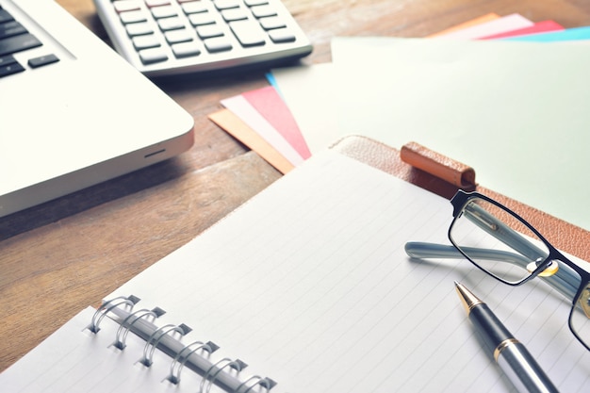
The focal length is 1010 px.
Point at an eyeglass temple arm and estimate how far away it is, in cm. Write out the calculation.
Location: (492, 254)
Edges: (405, 243), (577, 286)
Span in the image = sqrt((577 - 405)^2 + (286 - 243)^2) = 177 px
Real span: about 8.0 cm
Distance from the camera = focal length * real span / span in the image = 1010 * 8.0 / 177 = 45.6 cm
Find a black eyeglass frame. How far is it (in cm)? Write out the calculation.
Location: (551, 255)
Edges: (453, 197), (589, 348)
Span in the image = sqrt((589 - 453)^2 + (348 - 197)^2) = 203 px
Real span: about 9.3 cm
Distance from the camera = focal length * real span / span in the image = 1010 * 9.3 / 203 = 46.3 cm
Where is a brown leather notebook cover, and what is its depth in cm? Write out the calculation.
Location: (449, 188)
Edges: (341, 139), (588, 243)
Span in the image = sqrt((588 - 341)^2 + (243 - 139)^2) = 268 px
Real span: about 13.3 cm
Distance from the camera = focal length * real span / span in the image = 1010 * 13.3 / 268 = 50.1 cm
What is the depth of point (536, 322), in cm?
42.9
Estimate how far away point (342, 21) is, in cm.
67.3
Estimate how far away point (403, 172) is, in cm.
50.7
